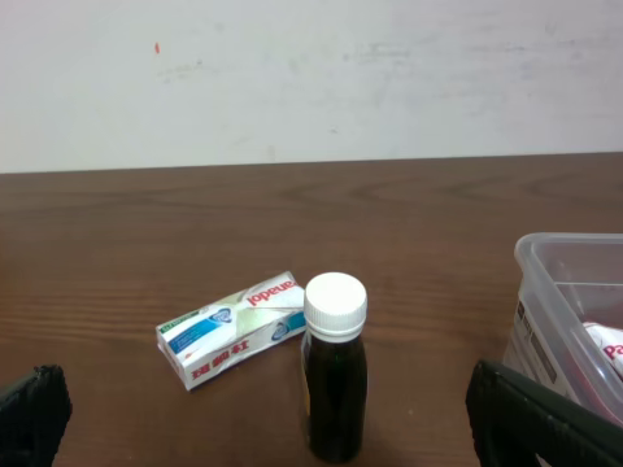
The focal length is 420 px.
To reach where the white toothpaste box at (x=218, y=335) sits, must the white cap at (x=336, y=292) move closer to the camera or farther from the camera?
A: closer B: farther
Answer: B
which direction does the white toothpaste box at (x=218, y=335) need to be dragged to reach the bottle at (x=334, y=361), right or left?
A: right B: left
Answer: A
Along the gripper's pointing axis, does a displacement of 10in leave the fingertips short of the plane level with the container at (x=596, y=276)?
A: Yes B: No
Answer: B
